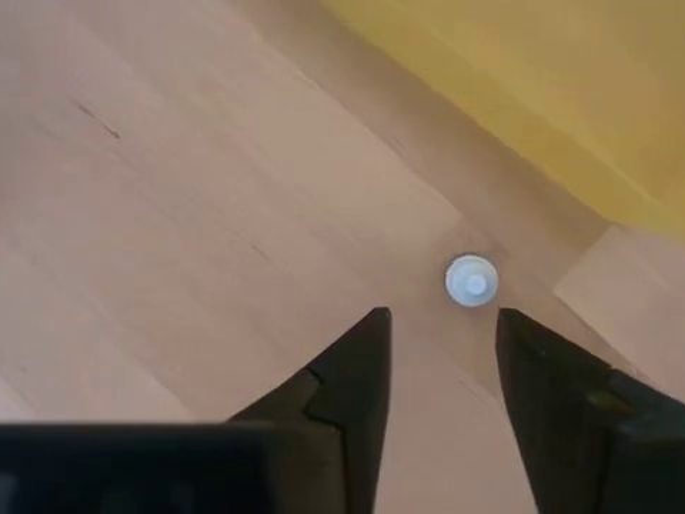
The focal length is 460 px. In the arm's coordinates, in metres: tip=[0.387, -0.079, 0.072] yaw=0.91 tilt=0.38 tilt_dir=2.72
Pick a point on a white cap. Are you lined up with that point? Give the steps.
White cap: pixel (473, 279)
Where the gripper would land: (453, 307)
Offset right in the image: about 0.007 m
Offset up in the image: about 0.012 m
Image right, in the arm's axes = (cos(yaw), sin(yaw)) = (cos(0.91), sin(0.91)) = (0.614, 0.790)
Image up, in the arm's axes = (-sin(yaw), cos(yaw)) = (-0.790, 0.614)
Move = offset right * image right + offset up * image up = 0.007 * (0.614, 0.790) + 0.012 * (-0.790, 0.614) = (-0.005, 0.013) m
New position = tip + move = (0.387, -0.079) + (-0.005, 0.013) = (0.382, -0.066) m
Distance to move = sqrt((-0.005)^2 + 0.013^2) = 0.014 m
Lined up (within 0.02 m)? 0.014 < 0.02, so yes
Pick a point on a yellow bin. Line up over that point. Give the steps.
Yellow bin: pixel (680, 104)
Where the gripper would land: (453, 307)
Offset right in the image: about 0.089 m
Offset up in the image: about 0.082 m
Image right, in the arm's axes = (cos(yaw), sin(yaw)) = (cos(0.91), sin(0.91)) = (0.614, 0.790)
Image up, in the arm's axes = (-sin(yaw), cos(yaw)) = (-0.790, 0.614)
Move = offset right * image right + offset up * image up = 0.089 * (0.614, 0.790) + 0.082 * (-0.790, 0.614) = (-0.010, 0.121) m
New position = tip + move = (0.387, -0.079) + (-0.010, 0.121) = (0.377, 0.042) m
Distance to move = sqrt((-0.010)^2 + 0.121^2) = 0.121 m
Lined up to begin with (within 0.02 m)? 0.121 >= 0.02, so no
